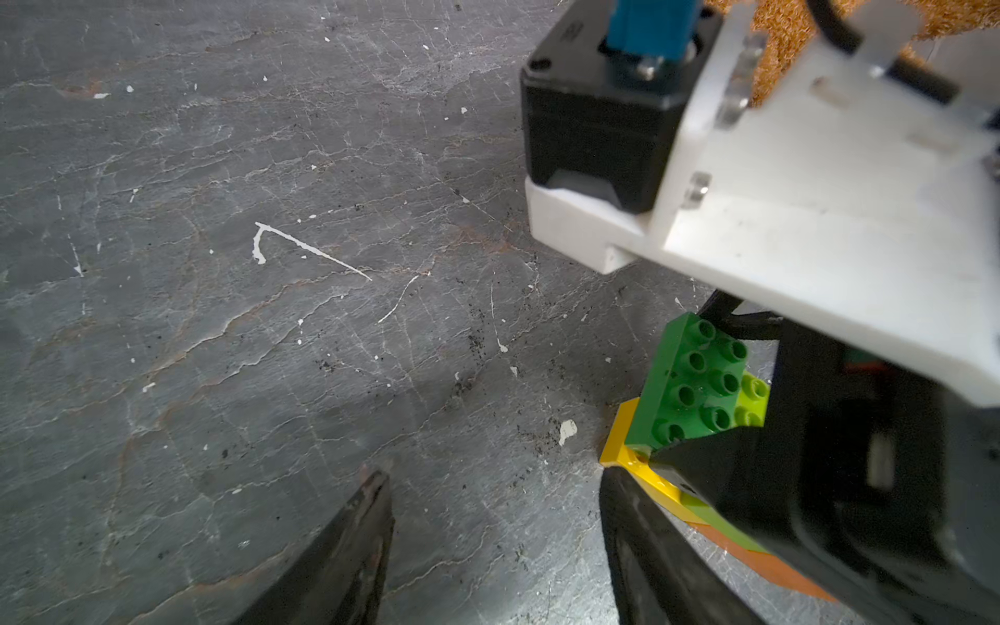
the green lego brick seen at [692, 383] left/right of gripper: right
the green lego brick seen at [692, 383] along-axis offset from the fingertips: 0.060 metres
